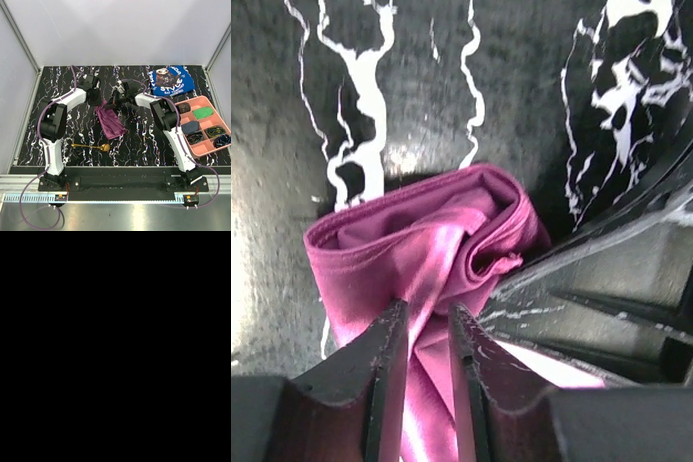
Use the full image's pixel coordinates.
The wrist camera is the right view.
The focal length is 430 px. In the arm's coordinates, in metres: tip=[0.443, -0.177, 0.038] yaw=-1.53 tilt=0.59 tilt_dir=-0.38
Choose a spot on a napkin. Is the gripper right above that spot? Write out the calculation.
Napkin: at (414, 248)
Spot straight below the gripper: (429, 309)
Error right in the picture ≈ -0.006 m
Error up in the picture ≈ 0.024 m
Picture right, in the arm's axes = (cos(yaw), sin(yaw)) = (cos(-1.53), sin(-1.53)) = (0.041, -0.999)
Picture up, in the arm's axes = (-sin(yaw), cos(yaw)) = (0.999, 0.041)
Move = error right · picture right + error up · picture up = -0.006 · (0.041, -0.999) + 0.024 · (0.999, 0.041) = (0.024, 0.007) m
Goal = tip + move = (0.443, -0.177) + (0.024, 0.007) = (0.467, -0.170) m
Length of the move = √(0.024² + 0.007²) = 0.025 m
Lined up (within 0.02 m)? 0.025 ≥ 0.02, so no
